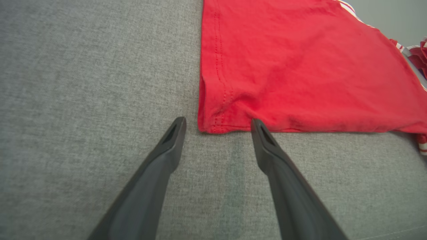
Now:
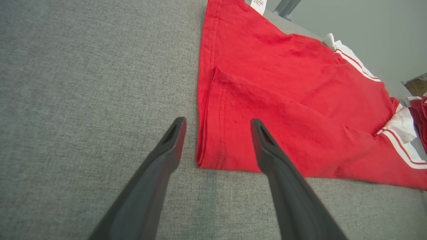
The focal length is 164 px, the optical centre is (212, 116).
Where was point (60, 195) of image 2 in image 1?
[85, 15]
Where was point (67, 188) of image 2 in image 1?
[92, 12]
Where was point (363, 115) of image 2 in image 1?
[361, 39]
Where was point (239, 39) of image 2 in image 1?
out of view
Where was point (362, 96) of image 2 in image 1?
[358, 28]
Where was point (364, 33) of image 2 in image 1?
[359, 13]
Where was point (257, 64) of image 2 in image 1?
out of view
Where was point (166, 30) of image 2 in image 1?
out of view
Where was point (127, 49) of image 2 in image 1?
out of view
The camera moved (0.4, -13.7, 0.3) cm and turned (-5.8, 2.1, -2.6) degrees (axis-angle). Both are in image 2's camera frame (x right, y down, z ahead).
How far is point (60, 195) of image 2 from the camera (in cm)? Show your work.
In image 1: (85, 15)
Lens distortion: too large to triangulate
Depth by eye: about 9.7 cm
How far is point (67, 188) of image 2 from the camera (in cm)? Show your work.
In image 1: (92, 12)
Lens distortion: too large to triangulate
Depth by eye: about 9.9 cm
